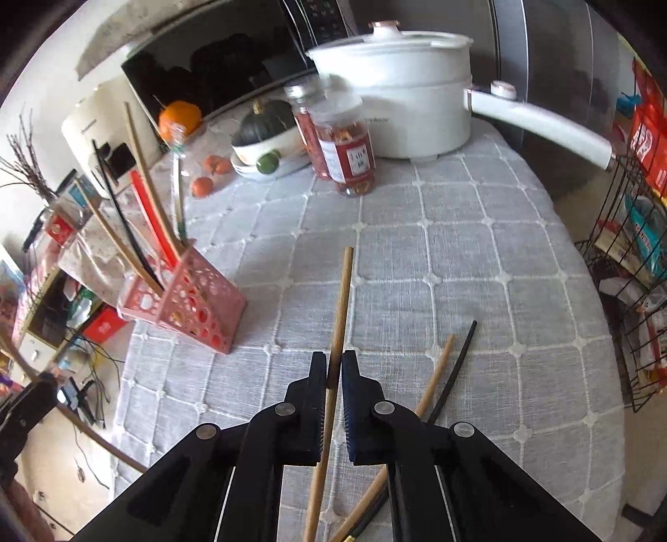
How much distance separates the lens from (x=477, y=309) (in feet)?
0.645

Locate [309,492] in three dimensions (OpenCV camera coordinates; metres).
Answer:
(-0.020, 0.154, 0.155)

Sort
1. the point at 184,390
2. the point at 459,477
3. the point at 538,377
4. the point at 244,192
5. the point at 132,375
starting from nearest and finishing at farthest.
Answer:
the point at 459,477
the point at 538,377
the point at 184,390
the point at 132,375
the point at 244,192

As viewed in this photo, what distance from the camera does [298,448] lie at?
6.6cm

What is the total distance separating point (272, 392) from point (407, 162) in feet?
1.066

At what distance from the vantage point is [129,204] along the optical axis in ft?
1.508

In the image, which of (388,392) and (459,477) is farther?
(388,392)

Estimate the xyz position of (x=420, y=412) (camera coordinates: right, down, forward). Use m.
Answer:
(0.062, 0.087, 0.168)

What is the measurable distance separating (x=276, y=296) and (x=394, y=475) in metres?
0.222

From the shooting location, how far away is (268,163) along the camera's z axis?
292 millimetres

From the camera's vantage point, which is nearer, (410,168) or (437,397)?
(437,397)

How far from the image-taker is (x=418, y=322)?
0.679 ft

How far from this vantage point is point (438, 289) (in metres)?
0.217

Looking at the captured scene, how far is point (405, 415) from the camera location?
73mm

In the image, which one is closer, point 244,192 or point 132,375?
point 132,375

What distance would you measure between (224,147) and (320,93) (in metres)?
0.253

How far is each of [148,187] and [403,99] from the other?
273 mm

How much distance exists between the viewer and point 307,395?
87 millimetres

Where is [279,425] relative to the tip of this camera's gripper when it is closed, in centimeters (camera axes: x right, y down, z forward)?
(-1.8, 0.4, -5.9)

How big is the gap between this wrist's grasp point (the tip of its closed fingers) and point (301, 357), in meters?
0.096

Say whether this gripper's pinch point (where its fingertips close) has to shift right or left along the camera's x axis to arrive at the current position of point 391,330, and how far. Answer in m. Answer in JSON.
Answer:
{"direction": "right", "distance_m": 0.045}

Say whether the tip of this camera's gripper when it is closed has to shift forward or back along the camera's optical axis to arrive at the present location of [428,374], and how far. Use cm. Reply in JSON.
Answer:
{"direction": "forward", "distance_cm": 5.4}

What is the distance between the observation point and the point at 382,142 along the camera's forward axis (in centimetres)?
29.0

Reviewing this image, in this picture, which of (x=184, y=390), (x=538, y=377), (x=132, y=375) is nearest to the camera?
(x=538, y=377)

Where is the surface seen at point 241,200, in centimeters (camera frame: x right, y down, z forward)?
(-14.9, -14.7, 36.8)

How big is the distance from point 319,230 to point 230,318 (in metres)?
0.138

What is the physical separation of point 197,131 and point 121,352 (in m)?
0.881
